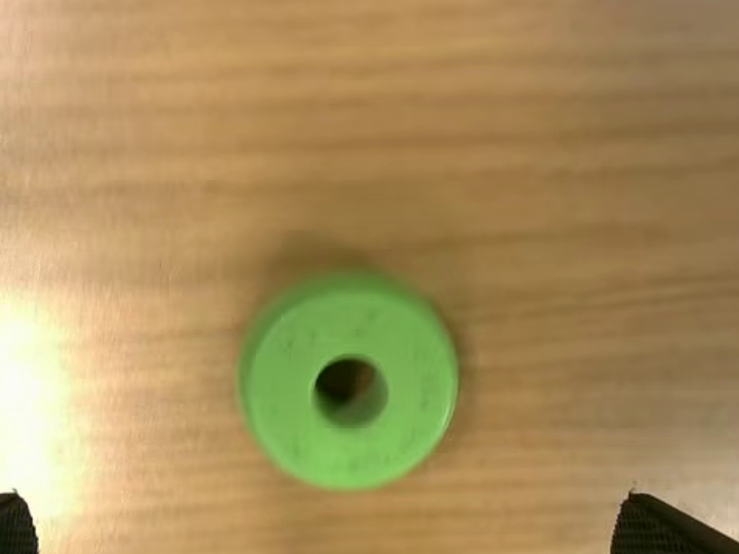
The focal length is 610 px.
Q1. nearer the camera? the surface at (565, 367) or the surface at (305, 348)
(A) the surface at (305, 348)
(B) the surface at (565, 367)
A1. (A)

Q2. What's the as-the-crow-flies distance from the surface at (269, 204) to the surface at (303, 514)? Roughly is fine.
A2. 3 inches

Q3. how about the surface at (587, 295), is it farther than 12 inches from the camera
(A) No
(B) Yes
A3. (A)

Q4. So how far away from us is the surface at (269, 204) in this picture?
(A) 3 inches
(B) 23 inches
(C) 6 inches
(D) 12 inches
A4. (C)

